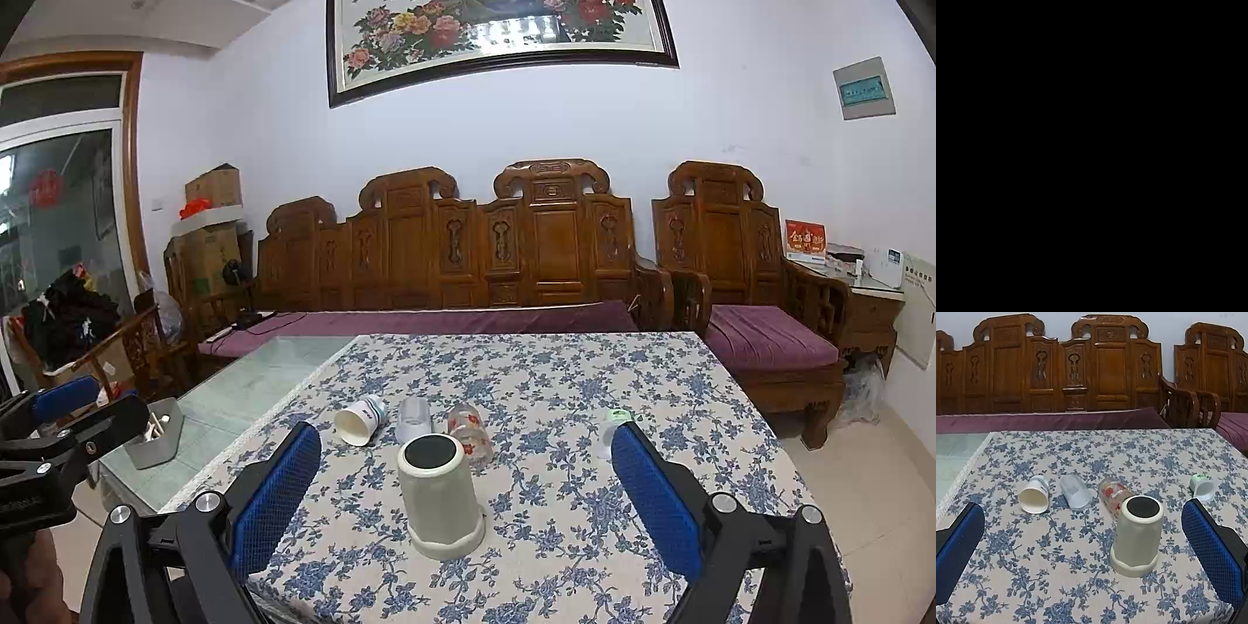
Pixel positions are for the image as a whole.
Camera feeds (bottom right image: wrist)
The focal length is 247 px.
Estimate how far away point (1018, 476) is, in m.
0.70
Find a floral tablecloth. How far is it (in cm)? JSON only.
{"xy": [1068, 582], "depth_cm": 37.4}
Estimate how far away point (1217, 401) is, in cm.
107.2
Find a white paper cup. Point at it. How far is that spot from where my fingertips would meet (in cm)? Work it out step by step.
Where the fingertips would meet: pixel (1083, 497), depth ~ 13.1 cm
White paper cup: pixel (1034, 495), depth ~ 53.9 cm
Ahead = object depth - fingertip depth = 53.9 - 13.1 = 40.8 cm
Right of the fingertips ~ -11.2 cm
Down from the fingertips ~ 10.5 cm
Distance = sqrt(ahead**2 + right**2 + down**2) = sqrt(40.8**2 + (-11.2)**2 + 10.5**2) = 43.6 cm
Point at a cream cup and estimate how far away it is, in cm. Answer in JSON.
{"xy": [1138, 536], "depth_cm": 34.9}
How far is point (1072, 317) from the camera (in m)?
1.55
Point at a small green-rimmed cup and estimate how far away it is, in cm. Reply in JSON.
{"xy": [1203, 487], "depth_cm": 56.3}
